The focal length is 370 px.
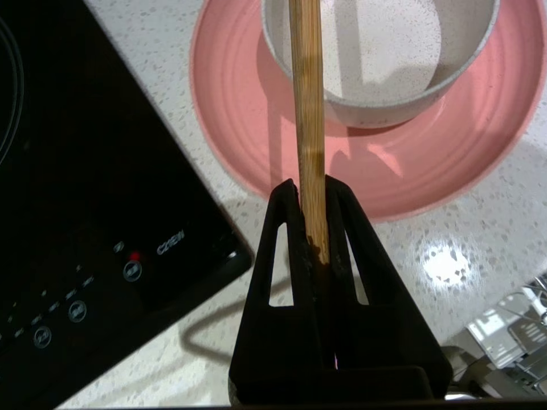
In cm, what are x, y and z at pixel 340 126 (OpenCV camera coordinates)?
(4.1, -4.8, 22.4)

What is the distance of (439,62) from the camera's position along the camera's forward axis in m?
0.222

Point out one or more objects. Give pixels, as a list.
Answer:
- light wooden chopsticks [307, 114]
- pink plate [376, 171]
- black induction hob [35, 171]
- cream-white bowl [388, 57]

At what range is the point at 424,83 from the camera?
0.733 feet

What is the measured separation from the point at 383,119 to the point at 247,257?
0.113m

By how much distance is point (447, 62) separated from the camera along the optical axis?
216mm

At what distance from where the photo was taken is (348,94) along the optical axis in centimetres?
23.6

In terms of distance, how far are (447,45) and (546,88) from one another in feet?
0.206

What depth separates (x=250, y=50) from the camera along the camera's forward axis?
248 millimetres

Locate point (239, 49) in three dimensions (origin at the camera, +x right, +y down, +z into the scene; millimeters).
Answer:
(-22, -103, 248)

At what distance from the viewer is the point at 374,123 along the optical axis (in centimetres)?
20.0

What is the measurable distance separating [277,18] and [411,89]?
9.2cm

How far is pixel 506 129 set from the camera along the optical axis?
19.4cm

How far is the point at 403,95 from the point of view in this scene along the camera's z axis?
0.226m

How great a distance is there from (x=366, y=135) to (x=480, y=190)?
0.074 meters
